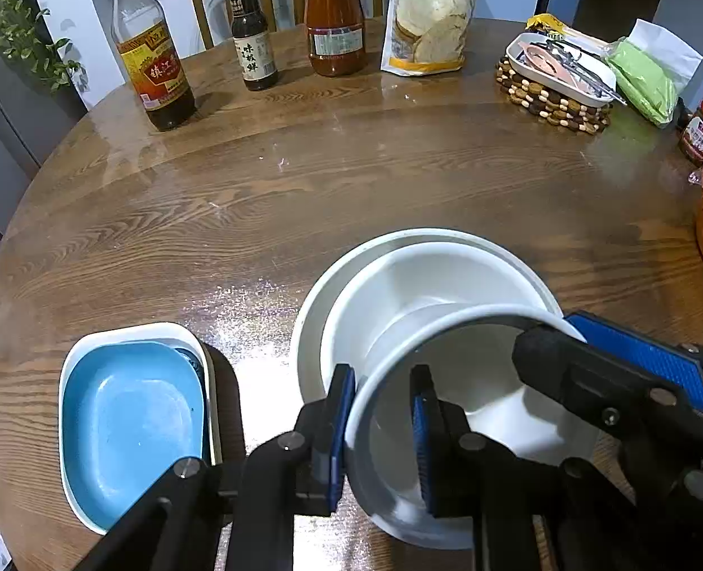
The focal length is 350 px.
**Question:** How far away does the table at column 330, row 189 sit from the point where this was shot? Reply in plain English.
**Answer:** Looking through the camera, the table at column 330, row 189 is about 283 mm away.

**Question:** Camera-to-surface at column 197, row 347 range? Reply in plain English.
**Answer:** The surface at column 197, row 347 is at a depth of 198 mm.

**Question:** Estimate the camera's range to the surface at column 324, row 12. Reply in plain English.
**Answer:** The distance from the camera to the surface at column 324, row 12 is 295 mm.

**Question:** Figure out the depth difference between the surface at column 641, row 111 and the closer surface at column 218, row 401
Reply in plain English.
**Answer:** Relative to the surface at column 218, row 401, the surface at column 641, row 111 is further back by 122 mm.

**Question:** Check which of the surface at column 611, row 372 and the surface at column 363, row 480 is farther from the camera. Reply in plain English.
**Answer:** In terms of distance to the camera, between the surface at column 611, row 372 and the surface at column 363, row 480 the larger belongs to the surface at column 363, row 480.

